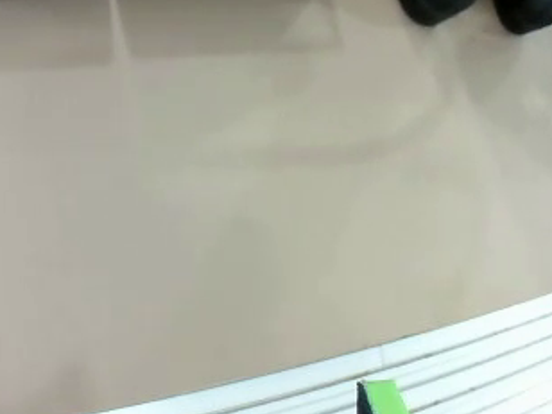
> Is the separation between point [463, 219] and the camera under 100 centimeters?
Yes.
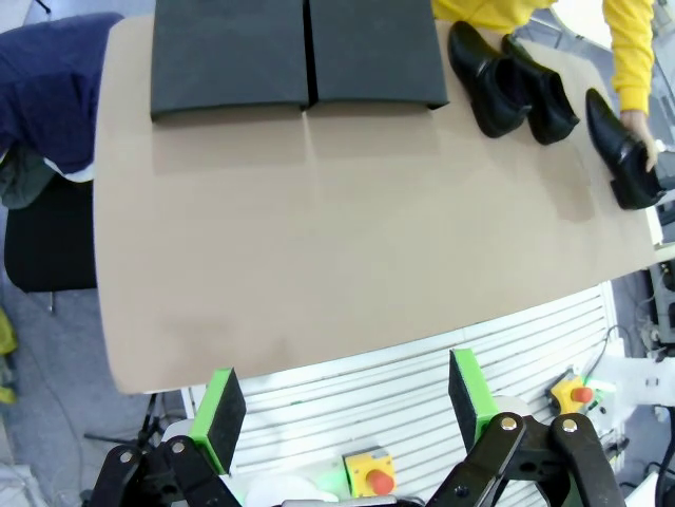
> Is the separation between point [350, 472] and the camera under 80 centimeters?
Yes.
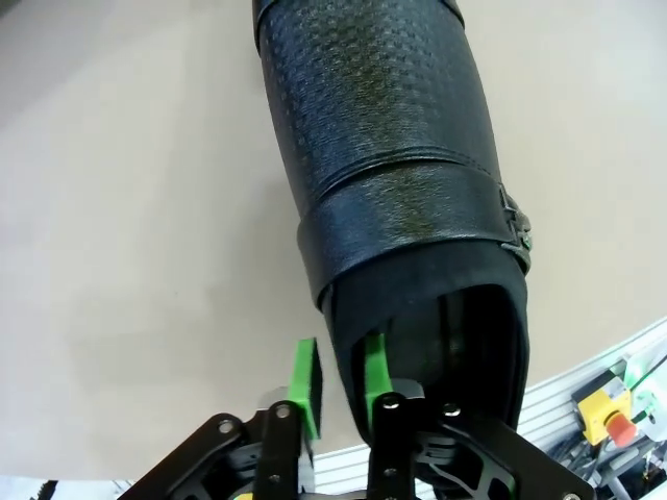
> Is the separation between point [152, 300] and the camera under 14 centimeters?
No.
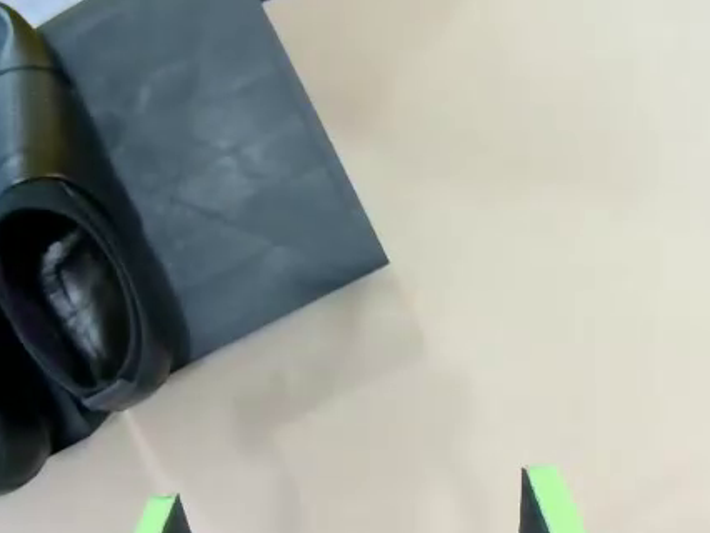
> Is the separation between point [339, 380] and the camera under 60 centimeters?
Yes.
